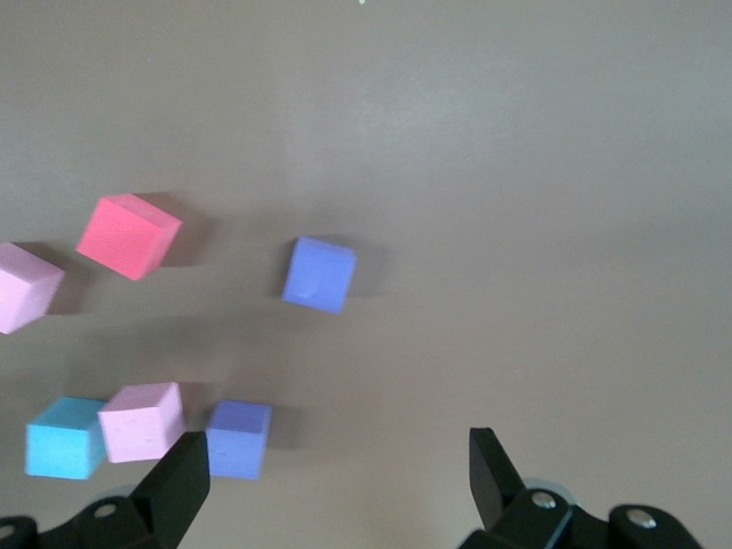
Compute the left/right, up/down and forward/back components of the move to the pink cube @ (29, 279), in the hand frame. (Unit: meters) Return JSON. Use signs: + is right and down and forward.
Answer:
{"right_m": -0.320, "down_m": -0.025, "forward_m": 0.274}
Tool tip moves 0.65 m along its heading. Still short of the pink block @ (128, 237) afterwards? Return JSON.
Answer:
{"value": false}
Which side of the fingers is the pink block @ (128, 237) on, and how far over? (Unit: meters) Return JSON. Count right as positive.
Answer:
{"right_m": -0.215}
